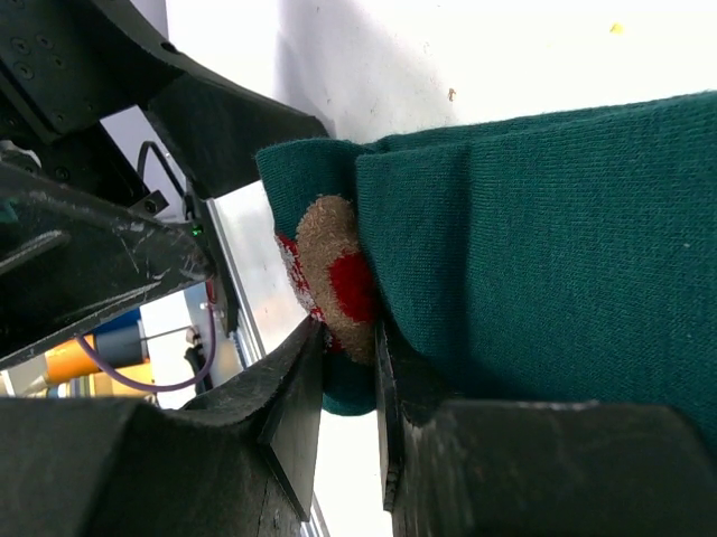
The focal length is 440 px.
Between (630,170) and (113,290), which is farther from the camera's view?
(113,290)

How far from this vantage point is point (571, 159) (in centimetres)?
7.7

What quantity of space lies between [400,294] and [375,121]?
59mm

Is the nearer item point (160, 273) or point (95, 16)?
point (160, 273)

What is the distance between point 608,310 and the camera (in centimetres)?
7.6

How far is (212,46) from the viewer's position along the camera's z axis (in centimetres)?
32.1

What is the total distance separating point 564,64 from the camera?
7.9 centimetres

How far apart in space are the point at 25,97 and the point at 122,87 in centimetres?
3.6

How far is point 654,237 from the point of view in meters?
0.067

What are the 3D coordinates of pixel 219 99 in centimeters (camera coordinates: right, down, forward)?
(-5.9, -6.7, 17.4)

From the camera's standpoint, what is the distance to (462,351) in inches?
4.39

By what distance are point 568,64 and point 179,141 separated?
0.164m

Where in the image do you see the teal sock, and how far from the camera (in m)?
(538, 213), 0.086 m

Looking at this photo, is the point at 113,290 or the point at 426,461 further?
the point at 113,290

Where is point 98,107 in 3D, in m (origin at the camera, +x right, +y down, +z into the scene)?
(-0.111, -0.065, 0.179)

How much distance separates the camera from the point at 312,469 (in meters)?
0.062

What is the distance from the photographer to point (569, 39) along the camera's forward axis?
77 mm

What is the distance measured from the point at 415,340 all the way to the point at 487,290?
2.4 centimetres
